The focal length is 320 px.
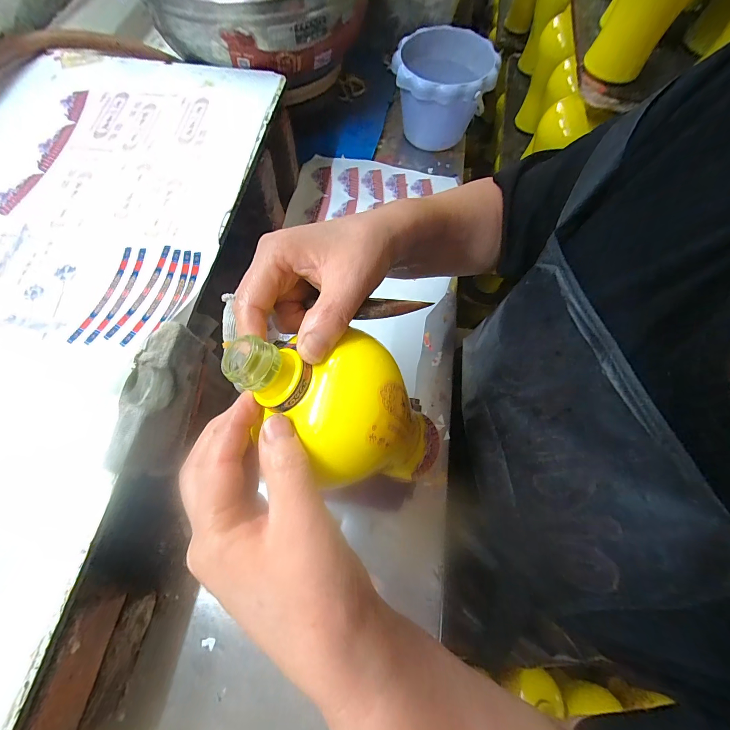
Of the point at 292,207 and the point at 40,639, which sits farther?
the point at 292,207

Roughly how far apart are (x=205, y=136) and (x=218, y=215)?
0.13 meters

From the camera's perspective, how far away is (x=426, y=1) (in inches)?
25.91

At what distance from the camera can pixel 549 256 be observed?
23.9 centimetres

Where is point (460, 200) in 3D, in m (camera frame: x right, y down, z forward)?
(0.086, -0.148, 0.287)

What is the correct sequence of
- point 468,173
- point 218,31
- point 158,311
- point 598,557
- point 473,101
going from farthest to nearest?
1. point 468,173
2. point 473,101
3. point 218,31
4. point 158,311
5. point 598,557

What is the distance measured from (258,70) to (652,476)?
0.60 m

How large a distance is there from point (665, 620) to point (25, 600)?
1.336 ft

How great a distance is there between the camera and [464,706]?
0.17 m

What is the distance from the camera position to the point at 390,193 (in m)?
0.54

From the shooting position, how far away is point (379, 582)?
334 millimetres

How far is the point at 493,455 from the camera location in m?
0.29

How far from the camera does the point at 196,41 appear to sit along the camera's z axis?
1.330 feet

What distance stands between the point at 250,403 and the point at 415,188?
1.672 feet

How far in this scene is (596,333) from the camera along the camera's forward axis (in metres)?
0.21

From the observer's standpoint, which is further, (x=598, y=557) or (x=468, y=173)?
(x=468, y=173)

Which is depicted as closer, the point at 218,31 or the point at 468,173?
the point at 218,31

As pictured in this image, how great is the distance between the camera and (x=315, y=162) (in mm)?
552

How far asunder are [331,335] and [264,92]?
42.1 centimetres

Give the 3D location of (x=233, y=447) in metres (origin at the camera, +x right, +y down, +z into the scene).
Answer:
(-0.068, 0.043, 0.165)

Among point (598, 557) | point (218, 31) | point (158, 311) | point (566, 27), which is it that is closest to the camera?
point (598, 557)

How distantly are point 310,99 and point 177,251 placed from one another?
395 millimetres

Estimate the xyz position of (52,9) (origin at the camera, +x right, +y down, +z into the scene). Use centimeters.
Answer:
(-70.1, -79.8, 71.8)
